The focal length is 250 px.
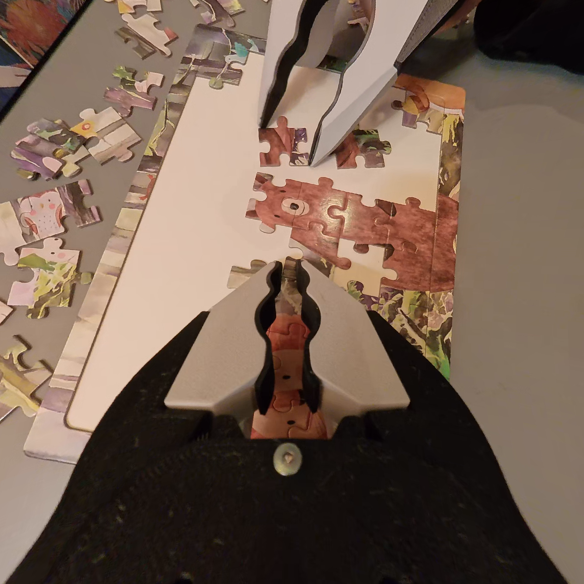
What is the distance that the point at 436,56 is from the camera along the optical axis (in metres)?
0.20

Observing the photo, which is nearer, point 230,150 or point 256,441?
point 256,441

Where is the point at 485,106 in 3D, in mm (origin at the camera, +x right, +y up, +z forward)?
(154, 147, 194)

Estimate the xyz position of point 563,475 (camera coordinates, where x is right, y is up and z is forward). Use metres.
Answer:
(0.155, -0.104, 0.140)

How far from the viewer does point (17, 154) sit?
6.11 inches

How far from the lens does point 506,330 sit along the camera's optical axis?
0.512ft

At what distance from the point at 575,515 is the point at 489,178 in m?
0.21

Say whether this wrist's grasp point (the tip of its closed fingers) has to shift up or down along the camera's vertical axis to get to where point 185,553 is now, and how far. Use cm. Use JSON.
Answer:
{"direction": "down", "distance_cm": 5.6}

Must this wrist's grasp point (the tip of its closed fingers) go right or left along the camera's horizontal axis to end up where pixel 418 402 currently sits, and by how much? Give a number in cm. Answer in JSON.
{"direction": "right", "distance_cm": 3.4}

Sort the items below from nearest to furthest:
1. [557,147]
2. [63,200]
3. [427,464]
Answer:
1. [427,464]
2. [63,200]
3. [557,147]

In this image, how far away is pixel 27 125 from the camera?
160 mm

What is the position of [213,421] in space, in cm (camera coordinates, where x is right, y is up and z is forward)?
(-2.0, -3.3, 6.2)

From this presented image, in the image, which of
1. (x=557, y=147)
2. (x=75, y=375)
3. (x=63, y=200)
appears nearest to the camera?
(x=75, y=375)

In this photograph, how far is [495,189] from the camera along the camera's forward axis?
0.18 meters

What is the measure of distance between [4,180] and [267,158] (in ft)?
0.54

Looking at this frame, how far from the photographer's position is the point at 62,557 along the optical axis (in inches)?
1.60

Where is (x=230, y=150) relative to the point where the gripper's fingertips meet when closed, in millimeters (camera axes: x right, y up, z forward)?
(-43, 84, 17)

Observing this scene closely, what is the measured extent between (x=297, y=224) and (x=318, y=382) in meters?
0.11

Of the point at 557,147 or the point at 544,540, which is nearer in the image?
the point at 544,540

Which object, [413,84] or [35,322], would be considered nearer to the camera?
[35,322]

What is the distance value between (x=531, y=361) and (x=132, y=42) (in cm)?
35.3

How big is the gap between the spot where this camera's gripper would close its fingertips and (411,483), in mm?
120

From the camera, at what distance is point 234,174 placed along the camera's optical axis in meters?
0.17

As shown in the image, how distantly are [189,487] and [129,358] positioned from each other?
0.375 feet

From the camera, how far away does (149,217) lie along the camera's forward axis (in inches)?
6.07

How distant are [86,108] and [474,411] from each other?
0.32 m

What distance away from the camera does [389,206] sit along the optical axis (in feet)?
0.56
